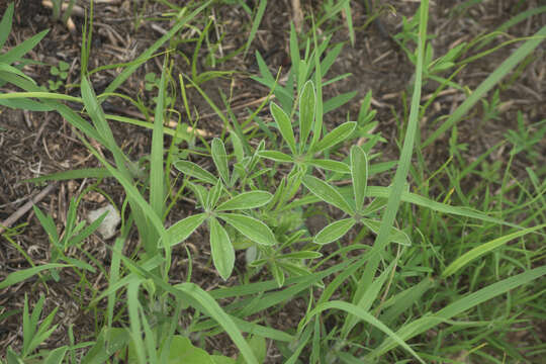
Prompt: For this image, determine the depth of the small stone.
[A] 0.210 metres [B] 0.449 metres
Response: B

Prompt: What's the camera depth reading for the green grass blade near (158, 152)?
[A] 0.617 metres [B] 0.385 metres
Response: B

Prompt: Is pixel (28, 30) located more distant from the camera compared to pixel (381, 59)?
[A] Yes [B] No
Response: B

Prompt: How far away does pixel (237, 47) sit from the point where this was shot?
[A] 1.062 metres [B] 0.514 metres
Response: B

